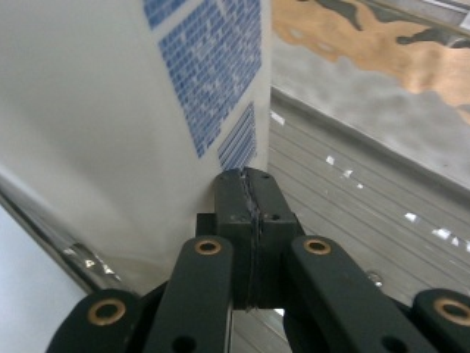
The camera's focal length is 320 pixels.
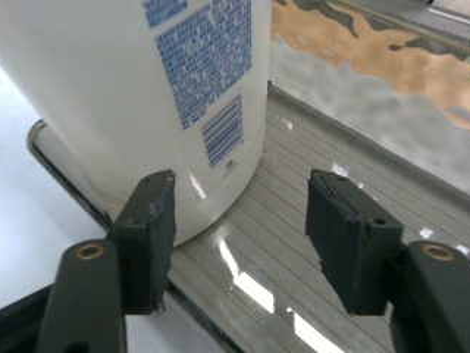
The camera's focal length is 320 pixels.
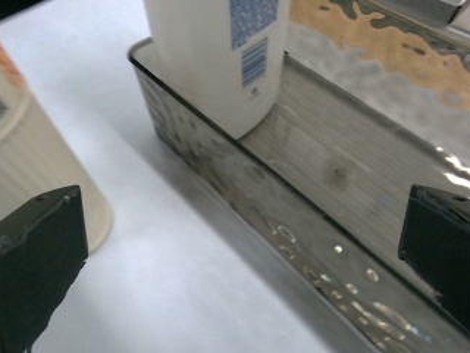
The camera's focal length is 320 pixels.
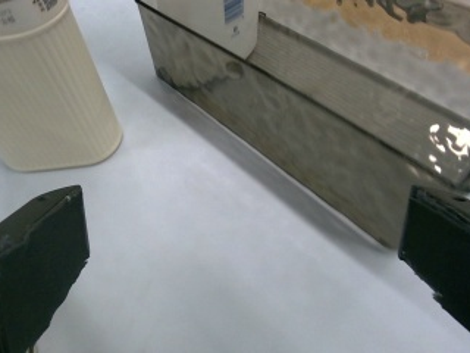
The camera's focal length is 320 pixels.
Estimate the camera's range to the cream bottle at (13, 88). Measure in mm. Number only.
179
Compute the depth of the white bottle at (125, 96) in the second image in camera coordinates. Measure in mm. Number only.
84
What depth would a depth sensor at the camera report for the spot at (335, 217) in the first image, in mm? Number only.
170
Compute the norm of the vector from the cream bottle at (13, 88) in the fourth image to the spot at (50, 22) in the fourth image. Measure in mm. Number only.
49
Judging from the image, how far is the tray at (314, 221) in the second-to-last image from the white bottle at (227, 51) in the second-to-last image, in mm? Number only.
102
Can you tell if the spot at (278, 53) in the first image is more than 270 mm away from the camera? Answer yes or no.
No
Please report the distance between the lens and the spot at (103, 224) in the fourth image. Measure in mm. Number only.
221
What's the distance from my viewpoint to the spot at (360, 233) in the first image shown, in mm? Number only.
166
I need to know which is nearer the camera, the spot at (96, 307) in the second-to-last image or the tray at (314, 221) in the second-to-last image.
tray at (314, 221) in the second-to-last image
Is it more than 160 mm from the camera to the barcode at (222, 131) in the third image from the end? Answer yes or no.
No
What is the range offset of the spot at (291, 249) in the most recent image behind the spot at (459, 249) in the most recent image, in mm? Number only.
139
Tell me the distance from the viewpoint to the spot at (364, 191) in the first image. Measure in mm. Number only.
177
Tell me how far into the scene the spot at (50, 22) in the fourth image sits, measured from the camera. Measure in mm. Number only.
160
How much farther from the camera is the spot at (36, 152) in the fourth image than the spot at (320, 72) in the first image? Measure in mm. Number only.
44
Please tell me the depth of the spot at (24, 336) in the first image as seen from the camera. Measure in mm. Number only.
143
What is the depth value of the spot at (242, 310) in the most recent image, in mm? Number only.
191
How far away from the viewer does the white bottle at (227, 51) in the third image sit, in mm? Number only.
175
